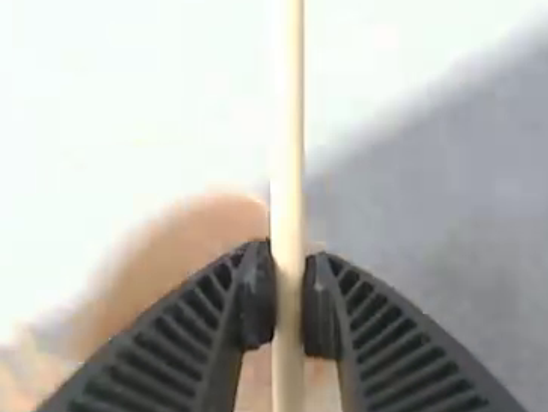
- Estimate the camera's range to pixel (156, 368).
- 9.8cm.
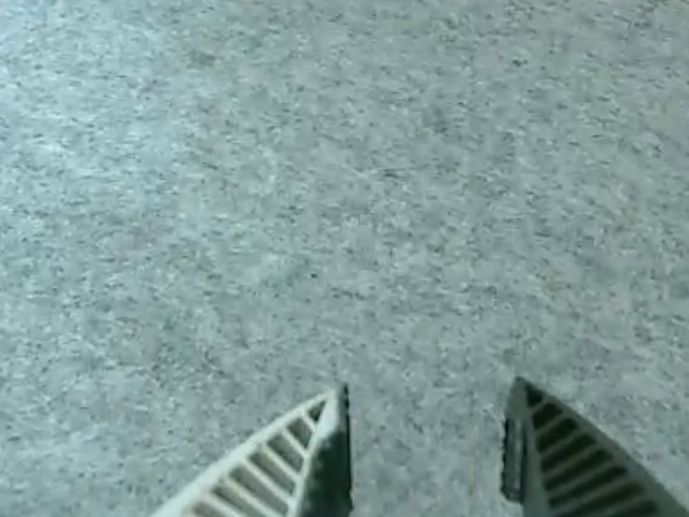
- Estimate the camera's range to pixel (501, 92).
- 33.8cm.
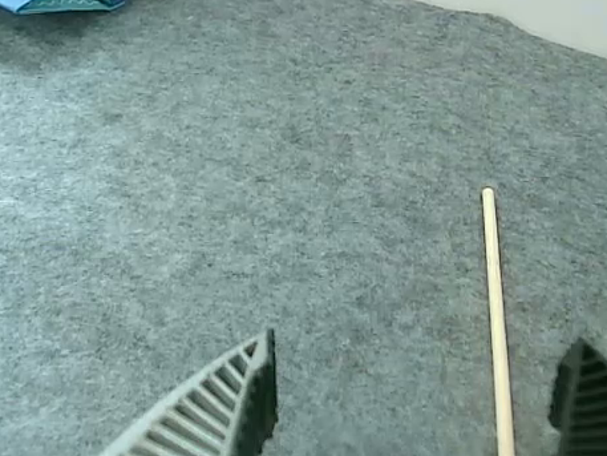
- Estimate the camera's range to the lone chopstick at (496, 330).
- 23.7cm.
